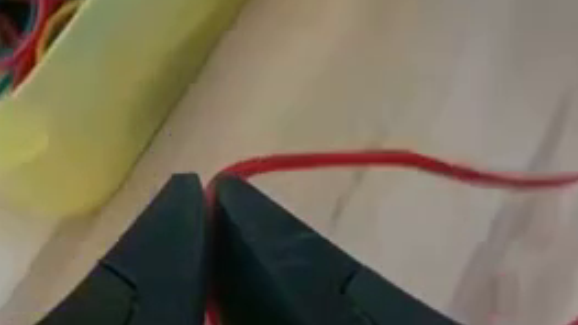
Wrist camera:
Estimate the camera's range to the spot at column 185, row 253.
Somewhere near 7.8 cm.
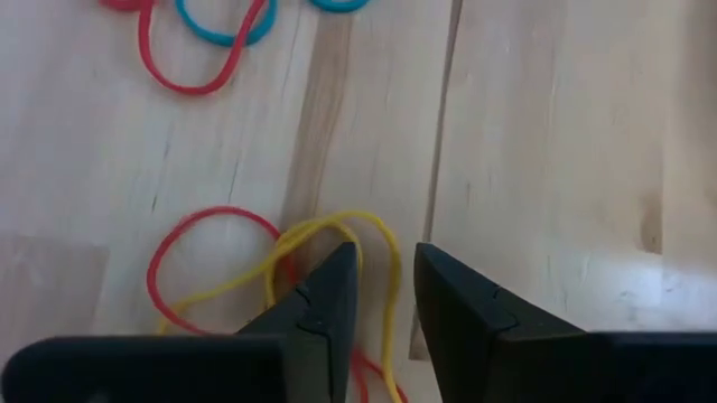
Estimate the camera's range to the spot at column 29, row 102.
Somewhere near 10.0 cm.
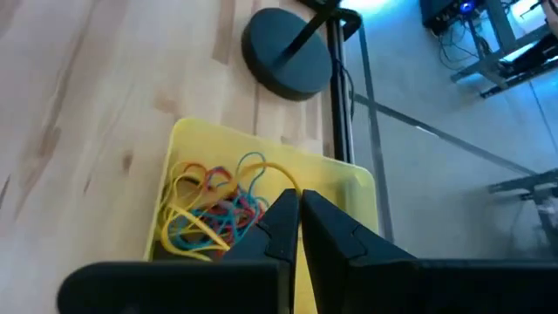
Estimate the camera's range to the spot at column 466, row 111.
Somewhere near 278.5 cm.
